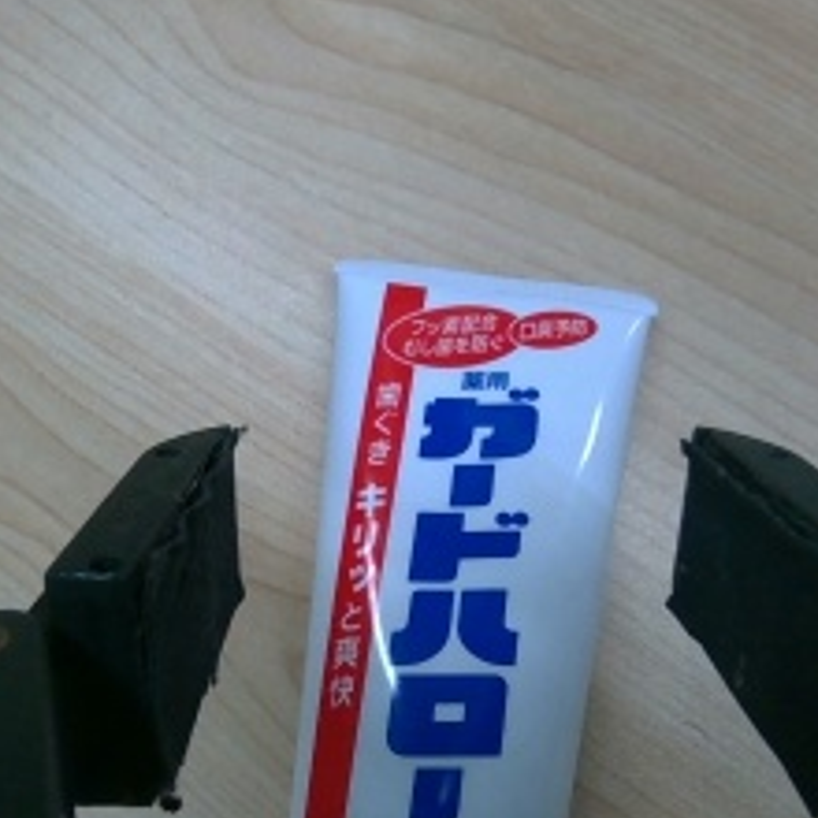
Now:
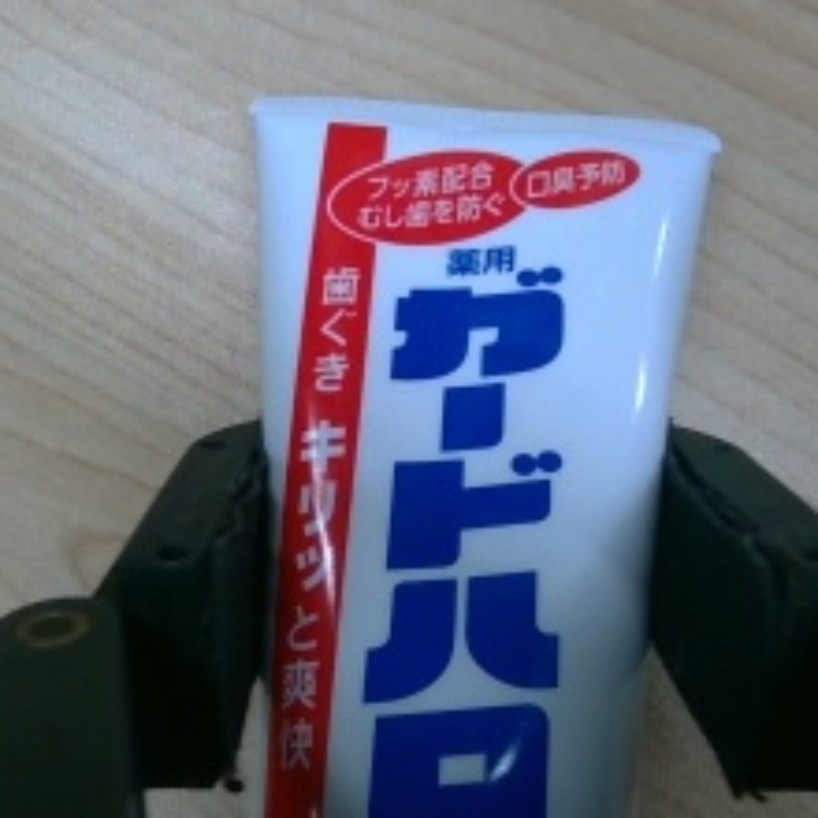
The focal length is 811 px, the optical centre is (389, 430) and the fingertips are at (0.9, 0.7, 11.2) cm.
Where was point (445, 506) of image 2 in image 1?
[450, 542]
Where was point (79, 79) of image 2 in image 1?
[198, 242]
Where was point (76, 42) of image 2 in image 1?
[197, 216]
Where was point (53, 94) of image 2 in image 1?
[179, 252]
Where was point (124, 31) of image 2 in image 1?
[231, 209]
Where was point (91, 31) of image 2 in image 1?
[207, 209]
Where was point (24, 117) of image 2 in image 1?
[158, 266]
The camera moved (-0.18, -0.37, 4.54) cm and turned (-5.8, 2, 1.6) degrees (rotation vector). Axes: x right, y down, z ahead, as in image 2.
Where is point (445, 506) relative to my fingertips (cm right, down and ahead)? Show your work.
In image 1: (450, 542)
Lens distortion: small
Corrected for the turn = (450, 542) rotated by (5.8, -2, -1.6) degrees = (423, 458)
Shift in y = 458 - 506 = -48 px
Pixels from centre = 458 - 430 = 28 px
Depth = (focal length · move down - pixels from centre · move ahead) / shift = (811 · (-0.37) - 28 · 4.54) / (-48) = (-300.07 - 127.12) / (-48) = -427.19 / (-48) = 8.9 cm
Right of the camera = (x - centre x) · depth / focal length = (445 - 389) · 8.9 / 811 = 0.6 cm
Down from the camera = (y - centre y) · depth / focal length = (506 - 430) · 8.9 / 811 = 0.8 cm
From the fingertips = (right, down, depth) - fingertips = (0.6, 0.8, 8.9) - (0.9, 0.7, 11.2) = (-0.3, 0.1, -2.3) cm
Between the fingers? yes
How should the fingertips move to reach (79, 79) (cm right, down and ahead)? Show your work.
In image 1: (198, 242)
Lens distortion: small
Corrected for the turn = (198, 242) rotated by (5.8, -2, -1.6) degrees = (155, 157)
Shift in y = 157 - 79 = 78 px
Pixels from centre = 157 - 430 = -273 px
Depth = (focal length · move down - pixels from centre · move ahead) / shift = (811 · (-0.37) - (-273) · 4.54) / 78 = (-300.07 - (-1239.42)) / 78 = 939.35 / 78 = 12.0 cm
Right of the camera = (x - centre x) · depth / focal length = (79 - 389) · 12.0 / 811 = -4.6 cm
Down from the camera = (y - centre y) · depth / focal length = (79 - 430) · 12.0 / 811 = -5.2 cm
From the fingertips = (right, down, depth) - fingertips = (-4.6, -5.2, 12.0) - (0.9, 0.7, 11.2) = (-5.5, -5.9, 0.8) cm
Between the fingers? no
